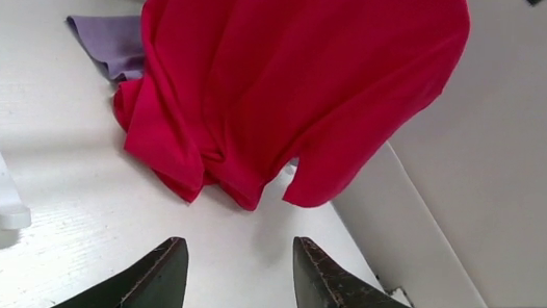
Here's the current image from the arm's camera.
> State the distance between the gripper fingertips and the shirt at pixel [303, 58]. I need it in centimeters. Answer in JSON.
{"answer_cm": 43.1}
